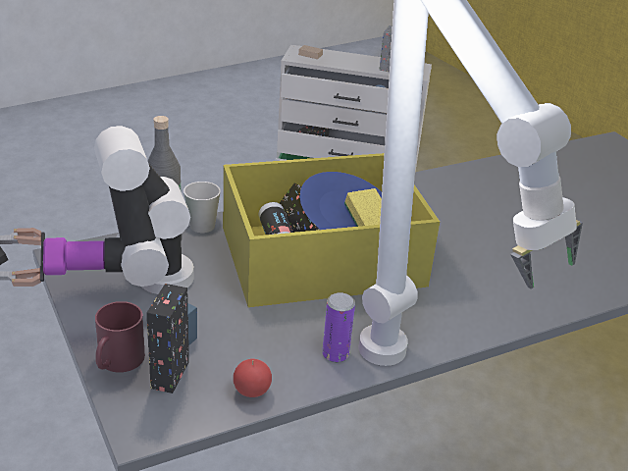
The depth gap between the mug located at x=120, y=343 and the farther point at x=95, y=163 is 2.33 m.
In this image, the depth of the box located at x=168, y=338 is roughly 1.48 m.
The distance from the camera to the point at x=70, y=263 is 1.66 m.
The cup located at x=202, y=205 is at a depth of 1.93 m.
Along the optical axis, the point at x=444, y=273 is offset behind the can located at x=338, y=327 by 0.32 m.
